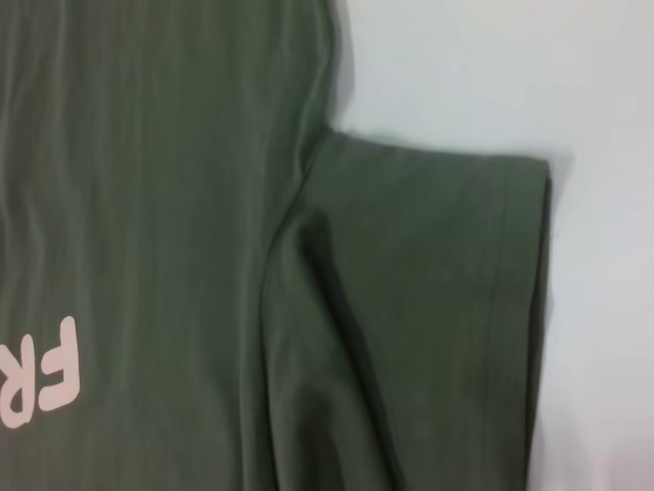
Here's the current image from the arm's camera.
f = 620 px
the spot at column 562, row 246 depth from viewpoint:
21.3 centimetres.
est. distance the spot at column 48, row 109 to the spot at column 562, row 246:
31.6 centimetres.
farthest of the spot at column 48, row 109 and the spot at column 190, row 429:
The spot at column 48, row 109.
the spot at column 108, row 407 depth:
30.8 centimetres.
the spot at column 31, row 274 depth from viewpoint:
36.2 centimetres.
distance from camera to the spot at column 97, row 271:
33.1 centimetres.
